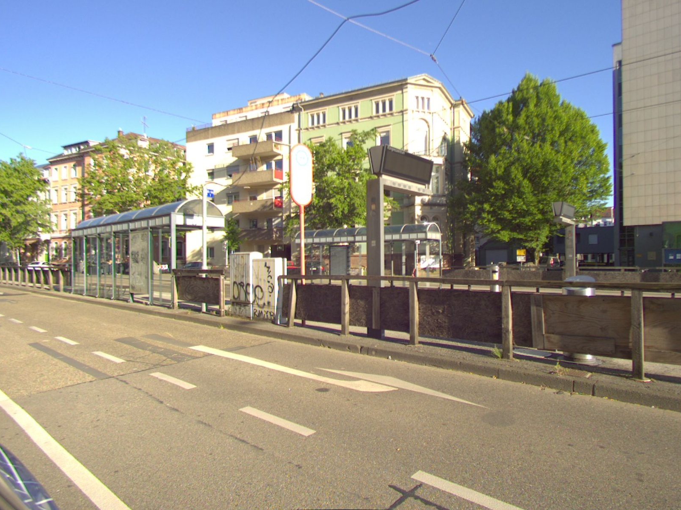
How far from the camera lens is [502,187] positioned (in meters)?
28.7

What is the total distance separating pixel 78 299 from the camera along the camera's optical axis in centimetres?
1510

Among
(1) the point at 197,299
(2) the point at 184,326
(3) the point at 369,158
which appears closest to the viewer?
(3) the point at 369,158

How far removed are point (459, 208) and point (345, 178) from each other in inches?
353

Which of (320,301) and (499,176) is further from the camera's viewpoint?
(499,176)

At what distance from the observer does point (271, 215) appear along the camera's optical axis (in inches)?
1661

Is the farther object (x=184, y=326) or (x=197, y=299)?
(x=197, y=299)

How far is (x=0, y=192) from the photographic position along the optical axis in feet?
175

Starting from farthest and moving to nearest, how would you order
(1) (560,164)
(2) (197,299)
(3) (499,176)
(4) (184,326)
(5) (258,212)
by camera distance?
(5) (258,212), (3) (499,176), (1) (560,164), (2) (197,299), (4) (184,326)

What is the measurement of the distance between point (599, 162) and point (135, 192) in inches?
1792

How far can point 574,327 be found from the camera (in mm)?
4998

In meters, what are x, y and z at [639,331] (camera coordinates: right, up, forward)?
(3.24, -0.80, 4.56)

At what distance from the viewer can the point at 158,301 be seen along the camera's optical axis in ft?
48.0

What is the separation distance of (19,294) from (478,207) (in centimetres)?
2690

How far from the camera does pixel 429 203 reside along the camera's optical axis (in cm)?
3456

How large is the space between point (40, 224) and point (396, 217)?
46.5 m

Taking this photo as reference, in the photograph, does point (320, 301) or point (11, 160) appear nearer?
point (320, 301)

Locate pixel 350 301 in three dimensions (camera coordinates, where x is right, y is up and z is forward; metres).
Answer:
(0.18, -0.79, 7.37)

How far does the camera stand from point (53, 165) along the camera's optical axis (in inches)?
2410

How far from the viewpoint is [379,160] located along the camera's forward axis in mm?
7194

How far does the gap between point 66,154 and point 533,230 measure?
203ft

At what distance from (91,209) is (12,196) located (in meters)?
16.3

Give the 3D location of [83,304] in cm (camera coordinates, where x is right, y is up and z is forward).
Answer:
(-874, -163, 1458)
